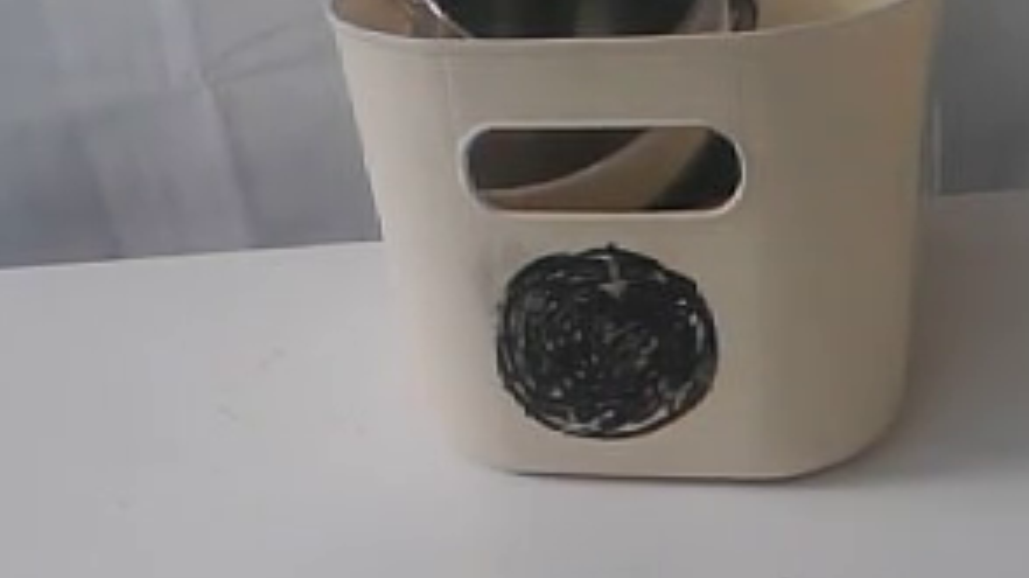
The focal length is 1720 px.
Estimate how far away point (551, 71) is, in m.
0.451
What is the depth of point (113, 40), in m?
0.760
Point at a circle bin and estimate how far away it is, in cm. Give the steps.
Position in the image: (722, 341)
Edges: (365, 148), (918, 162)
Apparent size = √((918 − 365)² + (162 − 148)²) = 553 px
Real size ≈ 15.6 cm
Depth = focal length × real size ÷ apparent size = 1720 × 15.6 ÷ 553 = 48.5 cm
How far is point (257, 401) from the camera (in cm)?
61.0
